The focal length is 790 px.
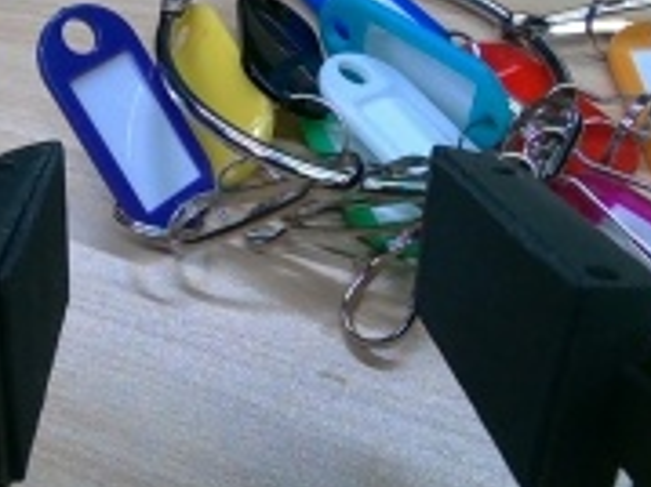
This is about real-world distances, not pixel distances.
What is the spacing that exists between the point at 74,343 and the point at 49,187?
0.056 metres

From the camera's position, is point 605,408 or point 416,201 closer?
point 605,408

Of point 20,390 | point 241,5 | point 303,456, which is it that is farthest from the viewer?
point 241,5

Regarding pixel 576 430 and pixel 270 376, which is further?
pixel 270 376

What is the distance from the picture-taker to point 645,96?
157 millimetres

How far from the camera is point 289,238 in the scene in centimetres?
15.2

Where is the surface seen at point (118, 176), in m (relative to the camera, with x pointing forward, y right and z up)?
(0.142, -0.038, 0.012)

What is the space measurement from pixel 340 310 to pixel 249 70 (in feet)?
0.166

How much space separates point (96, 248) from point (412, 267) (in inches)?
2.34

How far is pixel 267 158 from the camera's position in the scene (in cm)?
13.5

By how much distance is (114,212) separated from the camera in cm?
14.5

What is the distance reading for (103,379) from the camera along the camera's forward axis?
0.134m

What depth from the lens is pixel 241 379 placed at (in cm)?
13.5

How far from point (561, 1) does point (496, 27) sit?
20 millimetres

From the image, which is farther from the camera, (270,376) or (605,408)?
(270,376)

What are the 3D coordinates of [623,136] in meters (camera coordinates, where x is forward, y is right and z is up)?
(0.159, 0.055, 0.021)

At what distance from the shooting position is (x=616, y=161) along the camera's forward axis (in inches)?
6.24

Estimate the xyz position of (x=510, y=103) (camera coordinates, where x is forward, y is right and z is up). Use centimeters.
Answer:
(15.4, 3.4, 2.6)

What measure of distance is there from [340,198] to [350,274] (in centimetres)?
1.5

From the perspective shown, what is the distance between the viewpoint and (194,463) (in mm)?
127

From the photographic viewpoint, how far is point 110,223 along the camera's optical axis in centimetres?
15.3

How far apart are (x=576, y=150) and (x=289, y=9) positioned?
72mm

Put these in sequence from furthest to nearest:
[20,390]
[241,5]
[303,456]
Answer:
1. [241,5]
2. [303,456]
3. [20,390]
